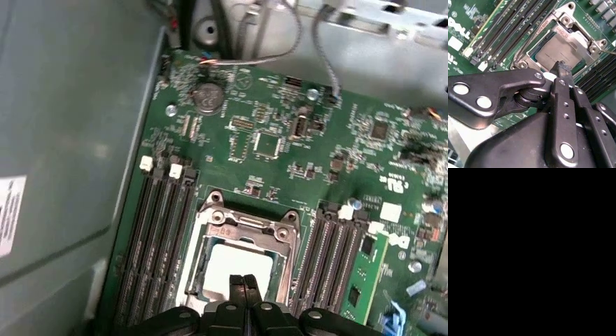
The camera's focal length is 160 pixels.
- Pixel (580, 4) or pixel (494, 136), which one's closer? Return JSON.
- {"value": "pixel (494, 136)"}
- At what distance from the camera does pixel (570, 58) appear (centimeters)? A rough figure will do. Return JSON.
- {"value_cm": 18}
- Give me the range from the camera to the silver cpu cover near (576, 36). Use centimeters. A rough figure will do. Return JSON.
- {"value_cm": 16}
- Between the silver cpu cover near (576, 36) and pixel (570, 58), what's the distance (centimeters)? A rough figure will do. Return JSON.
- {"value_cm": 3}
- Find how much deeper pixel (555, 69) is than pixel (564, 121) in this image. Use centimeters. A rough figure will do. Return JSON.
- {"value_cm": 7}
